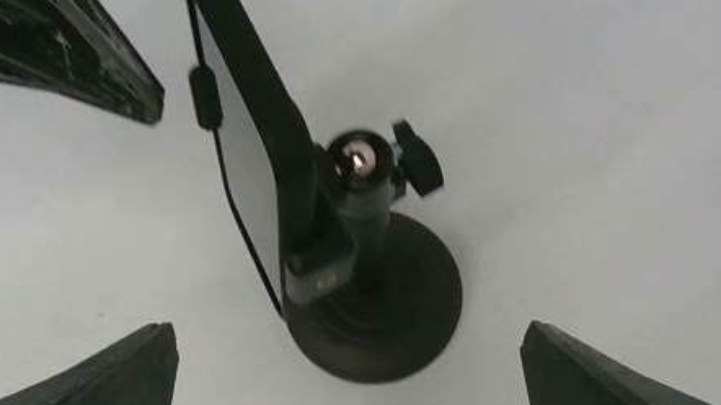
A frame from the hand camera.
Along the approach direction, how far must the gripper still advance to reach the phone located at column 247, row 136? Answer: ~0.072 metres
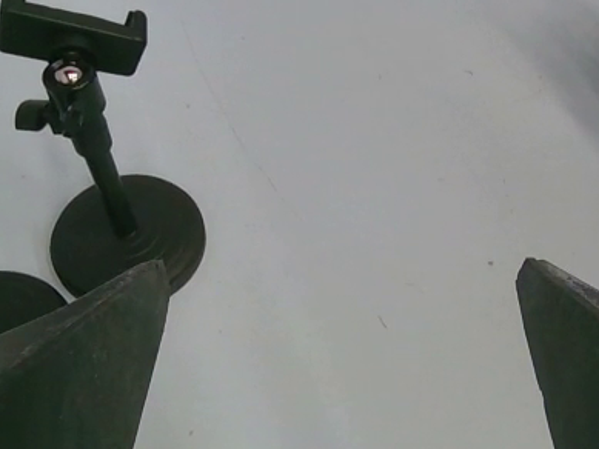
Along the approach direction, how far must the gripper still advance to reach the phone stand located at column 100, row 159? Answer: ~0.172 metres
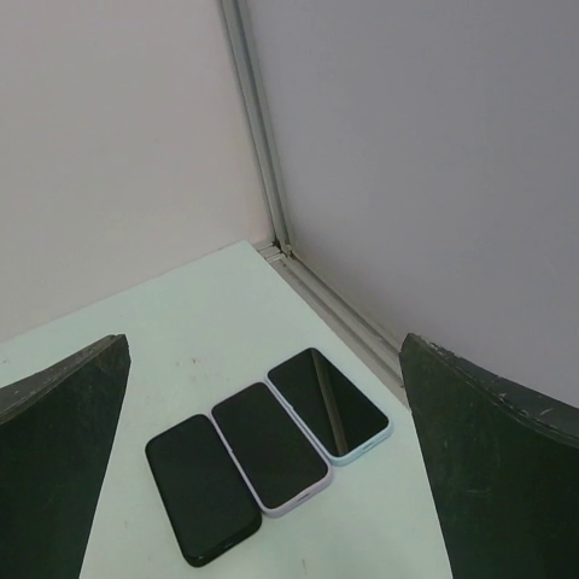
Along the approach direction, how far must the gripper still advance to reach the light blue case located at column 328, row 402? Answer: ~0.142 metres
